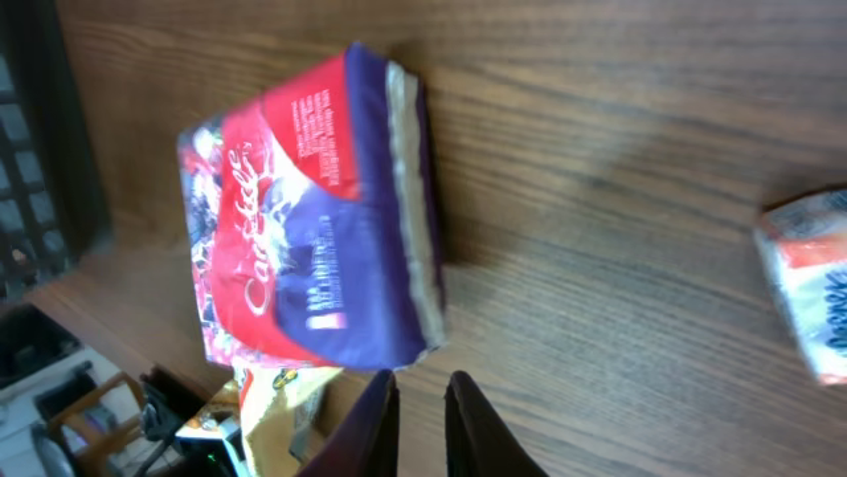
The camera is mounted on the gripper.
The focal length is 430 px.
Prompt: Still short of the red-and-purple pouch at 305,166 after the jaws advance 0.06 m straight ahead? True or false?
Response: True.

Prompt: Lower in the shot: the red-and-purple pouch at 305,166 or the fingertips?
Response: The fingertips.

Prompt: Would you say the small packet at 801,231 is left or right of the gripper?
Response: right

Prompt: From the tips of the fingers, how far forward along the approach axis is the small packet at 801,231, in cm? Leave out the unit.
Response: 5.5

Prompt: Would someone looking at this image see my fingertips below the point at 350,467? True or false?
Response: False.

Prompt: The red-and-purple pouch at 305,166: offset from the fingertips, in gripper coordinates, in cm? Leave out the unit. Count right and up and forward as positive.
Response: (-4.6, 2.6, 9.3)

